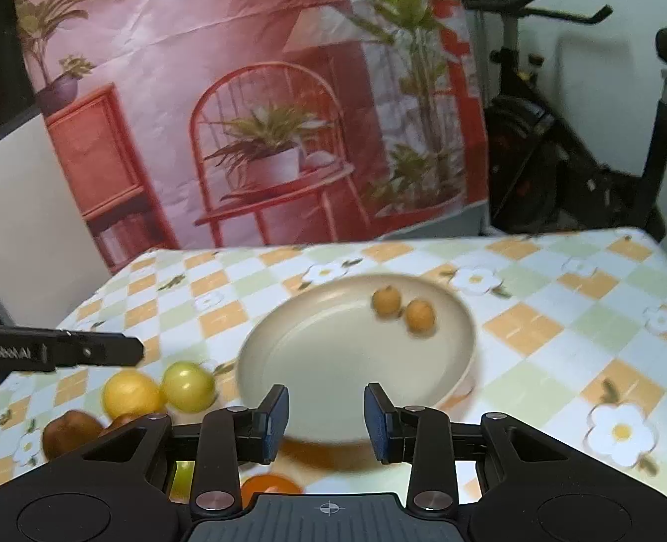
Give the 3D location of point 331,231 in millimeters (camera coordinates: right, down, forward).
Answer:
(-5, -115, 1078)

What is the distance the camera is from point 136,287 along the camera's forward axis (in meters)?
0.563

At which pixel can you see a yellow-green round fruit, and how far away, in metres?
(188, 386), 0.271 metres

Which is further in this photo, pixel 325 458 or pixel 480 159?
pixel 480 159

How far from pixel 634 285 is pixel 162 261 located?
0.716m

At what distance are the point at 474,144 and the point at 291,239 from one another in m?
0.683

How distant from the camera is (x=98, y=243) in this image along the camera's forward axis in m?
0.825

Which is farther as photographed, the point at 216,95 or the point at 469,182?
the point at 469,182

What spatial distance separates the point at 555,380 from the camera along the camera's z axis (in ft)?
0.753

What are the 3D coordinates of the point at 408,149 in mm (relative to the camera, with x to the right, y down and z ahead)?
(224, -369, 1063)

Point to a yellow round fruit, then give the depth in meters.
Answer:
[131,395], 0.254 meters

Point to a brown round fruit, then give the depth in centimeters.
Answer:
(69, 433), 21.9 centimeters

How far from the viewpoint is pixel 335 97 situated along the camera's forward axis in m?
0.927

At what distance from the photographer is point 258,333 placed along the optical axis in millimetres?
331

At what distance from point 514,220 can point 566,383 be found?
3.905ft

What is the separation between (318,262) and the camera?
0.484 metres

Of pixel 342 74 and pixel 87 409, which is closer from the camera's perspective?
pixel 87 409

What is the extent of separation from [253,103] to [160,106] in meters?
0.233

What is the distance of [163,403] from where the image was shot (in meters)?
0.271

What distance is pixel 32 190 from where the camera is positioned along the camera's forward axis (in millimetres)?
929
